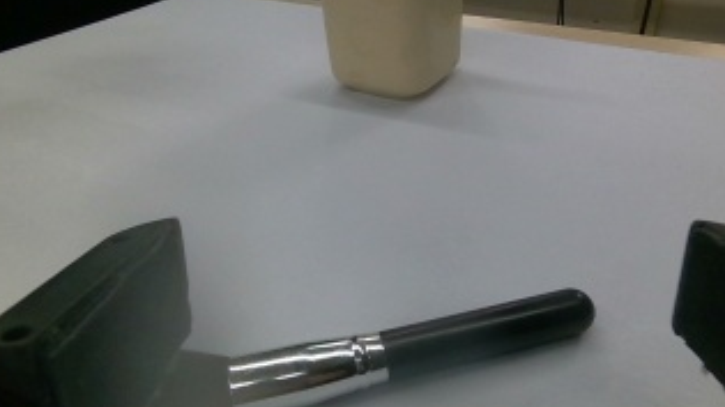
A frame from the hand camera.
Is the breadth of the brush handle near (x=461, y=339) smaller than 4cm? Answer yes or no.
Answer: yes
